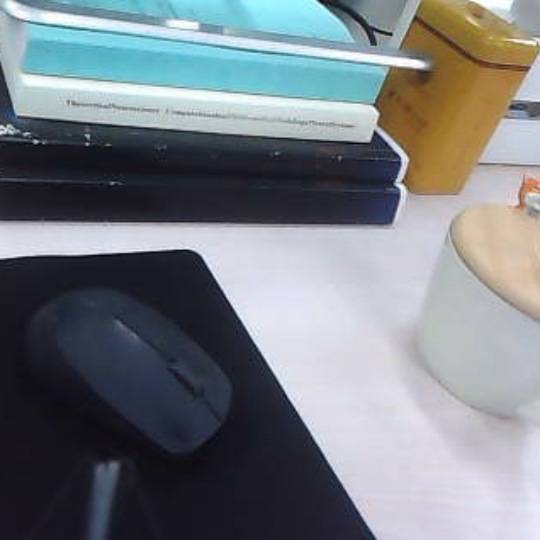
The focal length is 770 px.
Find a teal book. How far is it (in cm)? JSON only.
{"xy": [177, 67], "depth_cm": 47.7}
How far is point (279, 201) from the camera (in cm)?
50.9
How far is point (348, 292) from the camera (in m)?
0.473
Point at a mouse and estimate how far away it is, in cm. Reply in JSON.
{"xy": [128, 365], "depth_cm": 32.8}
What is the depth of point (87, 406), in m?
0.334
